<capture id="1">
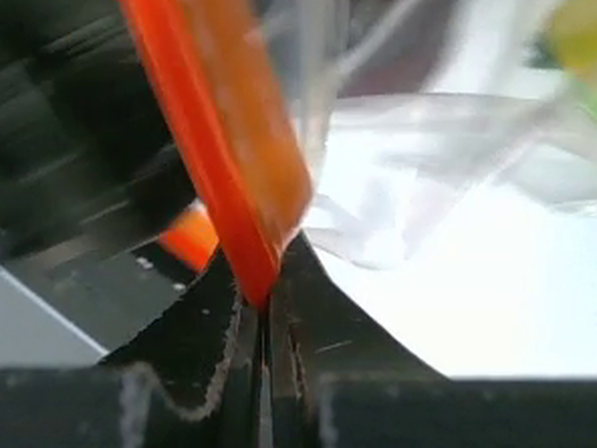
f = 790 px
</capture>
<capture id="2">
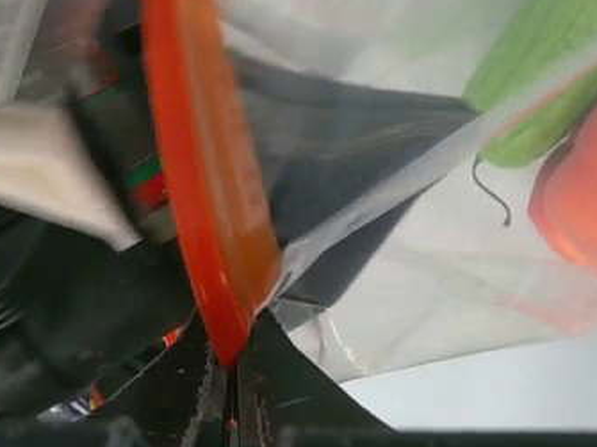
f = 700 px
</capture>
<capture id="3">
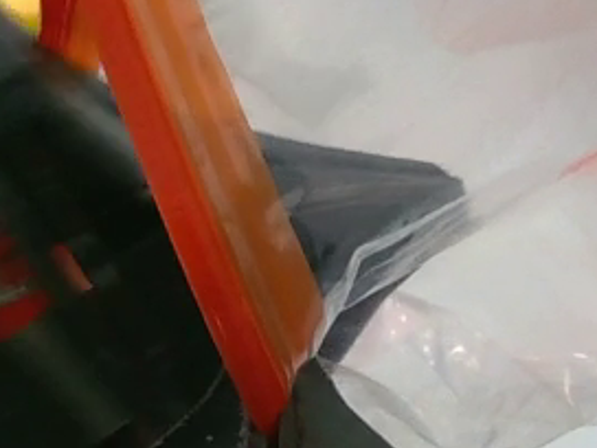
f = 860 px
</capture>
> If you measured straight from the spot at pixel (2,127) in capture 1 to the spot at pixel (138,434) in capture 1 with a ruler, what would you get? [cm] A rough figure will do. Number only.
10
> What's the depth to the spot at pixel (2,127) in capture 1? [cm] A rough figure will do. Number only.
13
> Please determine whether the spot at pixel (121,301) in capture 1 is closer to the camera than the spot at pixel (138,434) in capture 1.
No.
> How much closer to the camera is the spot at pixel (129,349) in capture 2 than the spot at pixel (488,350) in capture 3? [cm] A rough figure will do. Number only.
21
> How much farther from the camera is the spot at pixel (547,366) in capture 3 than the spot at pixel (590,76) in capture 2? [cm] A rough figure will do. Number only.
7
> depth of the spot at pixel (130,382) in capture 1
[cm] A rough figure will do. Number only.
4
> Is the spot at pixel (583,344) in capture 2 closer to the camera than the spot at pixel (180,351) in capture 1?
No.
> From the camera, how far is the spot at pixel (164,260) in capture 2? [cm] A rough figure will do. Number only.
16
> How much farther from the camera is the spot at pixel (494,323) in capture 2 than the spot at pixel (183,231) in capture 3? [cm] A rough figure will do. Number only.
28
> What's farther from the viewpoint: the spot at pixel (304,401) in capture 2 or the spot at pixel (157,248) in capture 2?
spot at pixel (157,248) in capture 2
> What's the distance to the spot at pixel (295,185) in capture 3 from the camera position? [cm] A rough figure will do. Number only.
16
